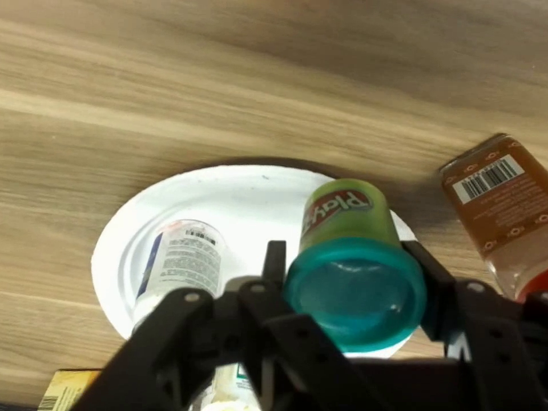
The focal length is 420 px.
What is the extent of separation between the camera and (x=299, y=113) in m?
0.22

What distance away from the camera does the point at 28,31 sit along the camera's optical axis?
0.664 ft

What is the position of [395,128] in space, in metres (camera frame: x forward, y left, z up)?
(0.225, -0.065, 0.041)

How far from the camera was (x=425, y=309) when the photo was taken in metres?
0.14

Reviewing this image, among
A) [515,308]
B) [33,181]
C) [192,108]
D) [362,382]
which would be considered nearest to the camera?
[362,382]

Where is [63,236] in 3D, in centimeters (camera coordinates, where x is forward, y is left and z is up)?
(27.7, 14.1, -2.1)

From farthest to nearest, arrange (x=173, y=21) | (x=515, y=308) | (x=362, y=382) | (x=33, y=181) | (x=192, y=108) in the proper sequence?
(x=33, y=181) → (x=192, y=108) → (x=173, y=21) → (x=515, y=308) → (x=362, y=382)

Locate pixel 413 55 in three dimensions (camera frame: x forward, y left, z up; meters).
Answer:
(0.203, -0.067, 0.072)

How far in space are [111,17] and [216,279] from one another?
0.15 meters

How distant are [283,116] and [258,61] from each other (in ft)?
0.10

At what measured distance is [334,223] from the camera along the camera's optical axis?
0.16 m

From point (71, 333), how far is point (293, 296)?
0.27 meters

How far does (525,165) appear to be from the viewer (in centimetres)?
19.5

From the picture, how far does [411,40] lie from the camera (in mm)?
200

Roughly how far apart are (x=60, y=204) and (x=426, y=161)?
0.22m

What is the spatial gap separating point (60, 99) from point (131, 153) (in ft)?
0.15

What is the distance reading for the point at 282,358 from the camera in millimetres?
91

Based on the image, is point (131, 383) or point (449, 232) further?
point (449, 232)

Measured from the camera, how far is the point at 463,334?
99 millimetres

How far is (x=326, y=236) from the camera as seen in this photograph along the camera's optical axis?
0.493 feet

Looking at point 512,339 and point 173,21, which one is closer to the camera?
point 512,339

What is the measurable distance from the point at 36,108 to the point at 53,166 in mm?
36

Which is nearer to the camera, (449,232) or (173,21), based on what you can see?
(173,21)
